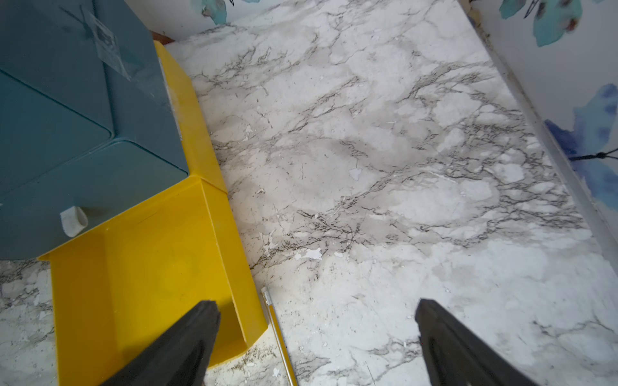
How far away from the viewer does the spot at pixel 111,357 sit? (Unit: centimeters)
=> Around 25.2 centimetres
Which of the spot at pixel 353,144 and the spot at pixel 203,87 is at the front, depth-wise?
=> The spot at pixel 353,144
Tell me if the spot at pixel 161,289 is beyond 40 centimetres from the camera. Answer yes or no.
=> No
How far away does the spot at pixel 366,366 sit from the point where this was shot? (Unit: centimeters)
=> Around 22.2 centimetres
Could you estimate how far the spot at pixel 436,135 is from the camera? (Unit: centimeters)
=> Around 27.3 centimetres
